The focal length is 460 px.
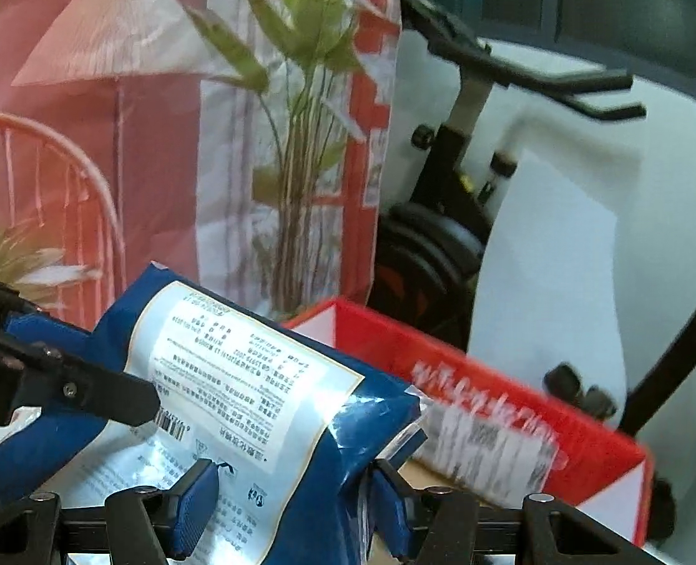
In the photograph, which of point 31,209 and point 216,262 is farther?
point 216,262

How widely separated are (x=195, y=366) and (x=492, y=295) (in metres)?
0.741

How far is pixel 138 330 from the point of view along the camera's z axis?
159 mm

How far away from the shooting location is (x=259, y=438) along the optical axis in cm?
13.4

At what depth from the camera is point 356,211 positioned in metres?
0.828

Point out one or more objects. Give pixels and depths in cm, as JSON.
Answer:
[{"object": "open red cardboard box", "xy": [595, 441], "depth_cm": 30.5}]

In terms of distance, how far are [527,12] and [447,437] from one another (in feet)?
3.898

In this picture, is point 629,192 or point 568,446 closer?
point 568,446

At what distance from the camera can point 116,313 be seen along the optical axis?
0.172 m

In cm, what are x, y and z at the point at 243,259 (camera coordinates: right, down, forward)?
(-15.2, -3.5, 67.5)

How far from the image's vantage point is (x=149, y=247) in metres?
0.542

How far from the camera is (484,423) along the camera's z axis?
0.359m

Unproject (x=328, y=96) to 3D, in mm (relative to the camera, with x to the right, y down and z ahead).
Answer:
(-23, -286, 678)

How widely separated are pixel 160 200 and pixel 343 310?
28.0 cm

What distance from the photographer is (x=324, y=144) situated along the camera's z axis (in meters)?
0.710

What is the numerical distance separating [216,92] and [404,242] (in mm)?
538

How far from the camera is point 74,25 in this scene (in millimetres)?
359

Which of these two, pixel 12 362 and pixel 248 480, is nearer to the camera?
pixel 12 362
